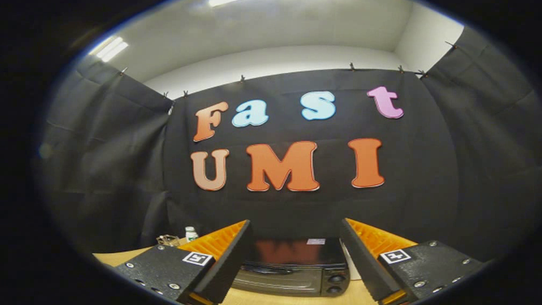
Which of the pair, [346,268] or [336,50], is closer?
[346,268]

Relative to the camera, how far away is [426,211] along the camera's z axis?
0.589 m

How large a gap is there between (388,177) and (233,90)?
1119 millimetres

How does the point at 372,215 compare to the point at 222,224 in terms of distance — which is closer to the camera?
the point at 372,215

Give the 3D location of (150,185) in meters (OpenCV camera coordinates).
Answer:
(-0.853, 0.237, 0.991)

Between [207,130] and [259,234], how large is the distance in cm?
78.8

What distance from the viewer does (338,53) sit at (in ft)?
5.791

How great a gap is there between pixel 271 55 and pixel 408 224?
2308 millimetres

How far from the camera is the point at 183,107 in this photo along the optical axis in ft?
4.027

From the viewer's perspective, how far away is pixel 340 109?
0.871 meters

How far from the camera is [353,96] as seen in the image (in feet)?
2.855

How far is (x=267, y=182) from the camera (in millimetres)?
889

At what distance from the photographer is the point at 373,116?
2.659ft

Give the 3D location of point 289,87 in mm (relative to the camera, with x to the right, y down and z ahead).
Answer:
(98, -458, 1002)

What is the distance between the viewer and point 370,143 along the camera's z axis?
2.553 feet

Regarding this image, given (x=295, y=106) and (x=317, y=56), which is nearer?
(x=295, y=106)

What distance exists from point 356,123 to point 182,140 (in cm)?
111.2
